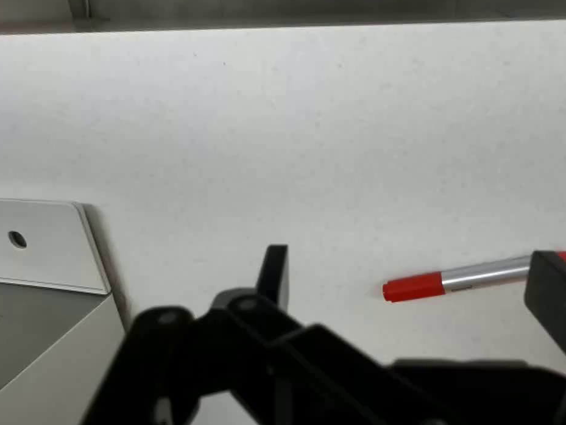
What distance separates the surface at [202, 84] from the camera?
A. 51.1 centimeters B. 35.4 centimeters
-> B. 35.4 centimeters
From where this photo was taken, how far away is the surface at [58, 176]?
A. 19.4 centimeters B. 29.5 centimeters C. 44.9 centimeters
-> C. 44.9 centimeters
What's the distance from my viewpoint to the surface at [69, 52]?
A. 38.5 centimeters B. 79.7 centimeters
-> A. 38.5 centimeters
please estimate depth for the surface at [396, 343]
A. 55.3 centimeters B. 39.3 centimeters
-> B. 39.3 centimeters
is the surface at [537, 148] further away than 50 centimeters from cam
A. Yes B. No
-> B. No
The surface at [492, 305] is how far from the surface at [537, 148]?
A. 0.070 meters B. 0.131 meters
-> B. 0.131 meters
